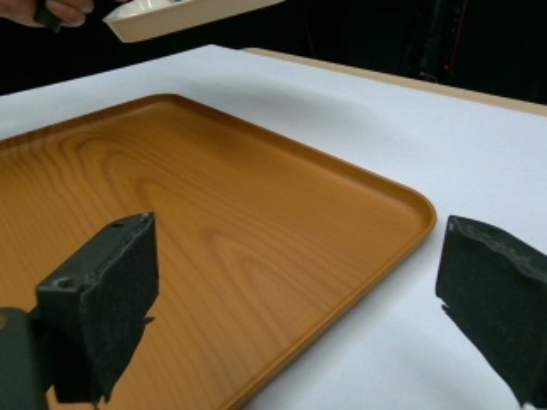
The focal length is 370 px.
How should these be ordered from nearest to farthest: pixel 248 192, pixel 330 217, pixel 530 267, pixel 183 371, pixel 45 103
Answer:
1. pixel 530 267
2. pixel 183 371
3. pixel 330 217
4. pixel 248 192
5. pixel 45 103

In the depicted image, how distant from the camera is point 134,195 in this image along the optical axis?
11.59 inches

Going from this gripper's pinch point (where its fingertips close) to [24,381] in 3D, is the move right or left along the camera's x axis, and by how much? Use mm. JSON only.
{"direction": "left", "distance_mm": 38}

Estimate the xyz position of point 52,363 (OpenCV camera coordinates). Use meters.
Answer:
(-0.040, 0.028, 0.065)

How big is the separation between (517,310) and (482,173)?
26.7 cm

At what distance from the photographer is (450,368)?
0.576ft

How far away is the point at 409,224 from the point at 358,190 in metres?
0.05

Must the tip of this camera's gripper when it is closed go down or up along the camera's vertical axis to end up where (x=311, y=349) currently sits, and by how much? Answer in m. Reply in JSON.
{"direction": "down", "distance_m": 0.066}

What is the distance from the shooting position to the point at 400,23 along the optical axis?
1.38m

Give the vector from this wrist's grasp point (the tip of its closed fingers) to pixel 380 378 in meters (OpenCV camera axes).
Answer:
(0.044, 0.074, 0.060)

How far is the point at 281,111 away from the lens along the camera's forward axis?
0.43 meters

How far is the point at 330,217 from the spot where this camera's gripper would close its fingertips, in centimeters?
15.2

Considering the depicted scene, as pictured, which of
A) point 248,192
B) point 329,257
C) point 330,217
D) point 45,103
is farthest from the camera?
point 45,103

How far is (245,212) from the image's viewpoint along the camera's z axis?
0.27 metres

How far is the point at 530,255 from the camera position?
7.6cm

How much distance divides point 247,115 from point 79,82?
12.80 inches

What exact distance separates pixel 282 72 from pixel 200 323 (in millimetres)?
435

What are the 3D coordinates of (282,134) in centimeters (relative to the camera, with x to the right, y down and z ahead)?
(0.9, -7.3, 38.5)

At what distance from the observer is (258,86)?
50.5 centimetres

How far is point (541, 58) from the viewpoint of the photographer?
115.3cm

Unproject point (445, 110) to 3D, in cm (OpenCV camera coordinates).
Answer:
(18.5, -10.2, 40.6)

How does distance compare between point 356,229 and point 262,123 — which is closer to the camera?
point 356,229

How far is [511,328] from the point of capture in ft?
0.25

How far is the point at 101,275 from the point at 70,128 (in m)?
0.41

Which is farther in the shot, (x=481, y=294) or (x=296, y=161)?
(x=296, y=161)

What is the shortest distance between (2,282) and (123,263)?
8.00 inches
